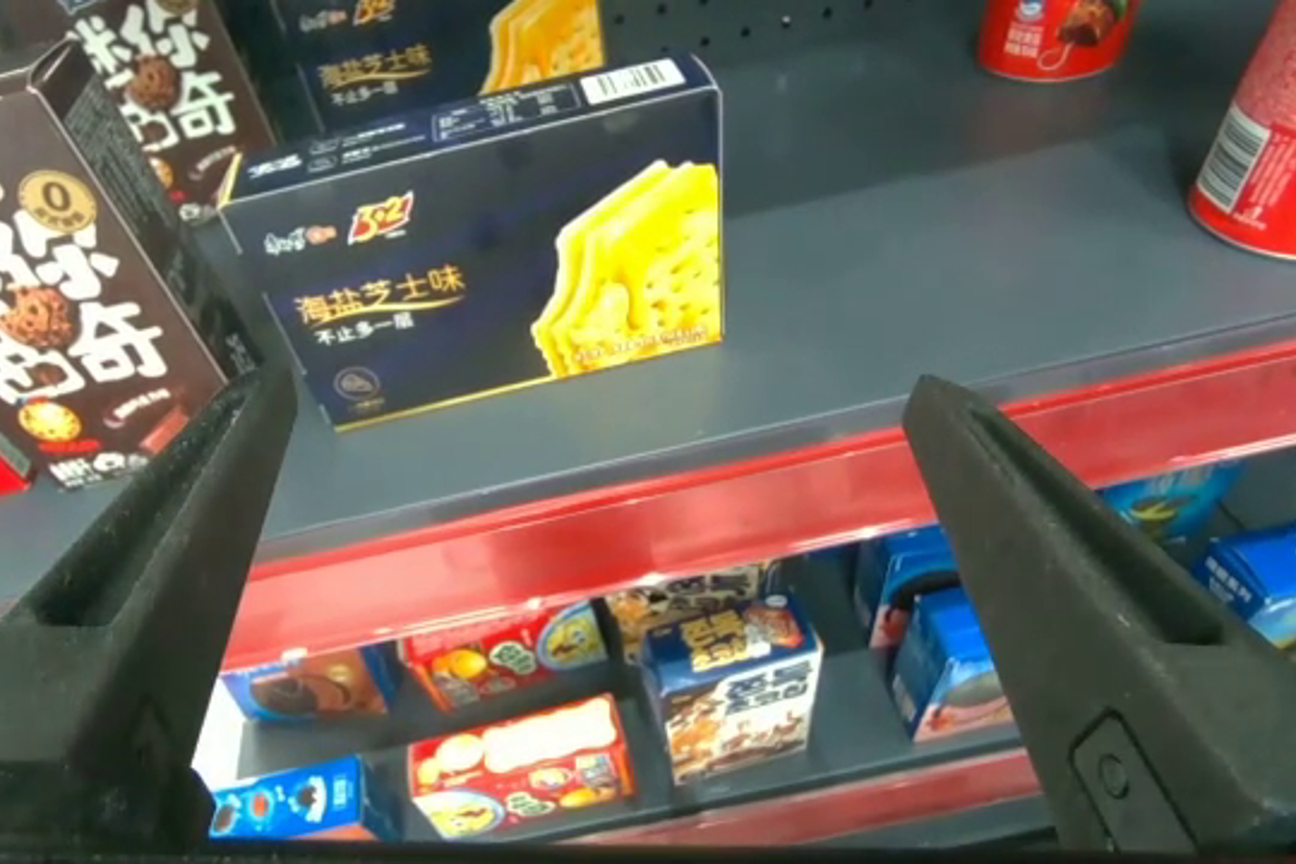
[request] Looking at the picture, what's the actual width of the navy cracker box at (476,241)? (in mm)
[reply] 106
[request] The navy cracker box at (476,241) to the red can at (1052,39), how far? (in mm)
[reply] 324
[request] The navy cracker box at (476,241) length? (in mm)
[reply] 161
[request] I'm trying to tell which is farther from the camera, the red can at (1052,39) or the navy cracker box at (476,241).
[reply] red can
